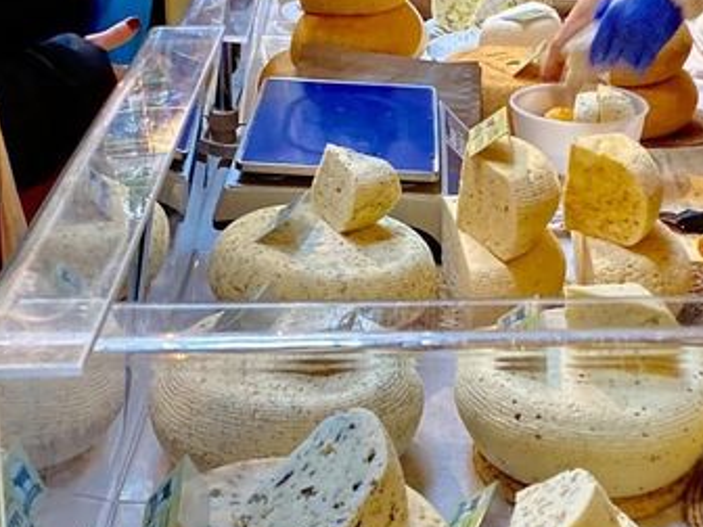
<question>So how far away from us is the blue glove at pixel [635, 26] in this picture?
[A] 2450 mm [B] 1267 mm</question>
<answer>A</answer>
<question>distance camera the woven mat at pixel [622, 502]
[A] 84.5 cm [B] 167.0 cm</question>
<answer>B</answer>
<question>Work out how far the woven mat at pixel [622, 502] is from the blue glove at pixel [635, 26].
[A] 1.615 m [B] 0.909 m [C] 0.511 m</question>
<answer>B</answer>
